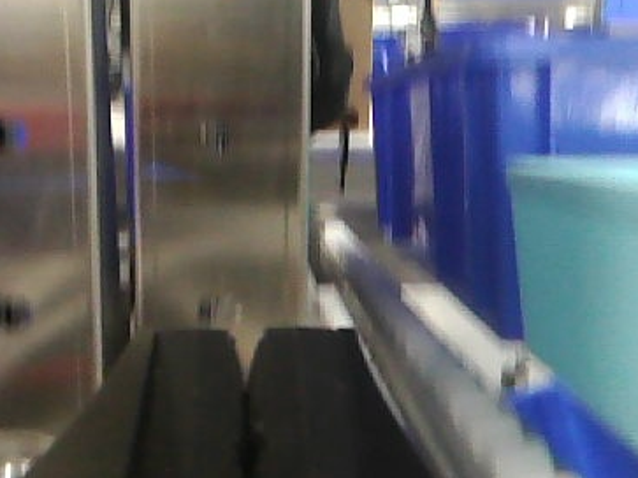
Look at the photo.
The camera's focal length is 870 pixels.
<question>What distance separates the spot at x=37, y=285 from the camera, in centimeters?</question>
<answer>24.5 centimeters.</answer>
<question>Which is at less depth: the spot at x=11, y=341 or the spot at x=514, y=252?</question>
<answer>The spot at x=11, y=341.</answer>
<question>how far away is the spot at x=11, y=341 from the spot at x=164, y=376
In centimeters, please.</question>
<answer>17.4 centimeters.</answer>
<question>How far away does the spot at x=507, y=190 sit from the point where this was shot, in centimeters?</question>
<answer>49.6 centimeters.</answer>
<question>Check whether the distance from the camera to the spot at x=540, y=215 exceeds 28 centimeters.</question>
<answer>Yep.</answer>
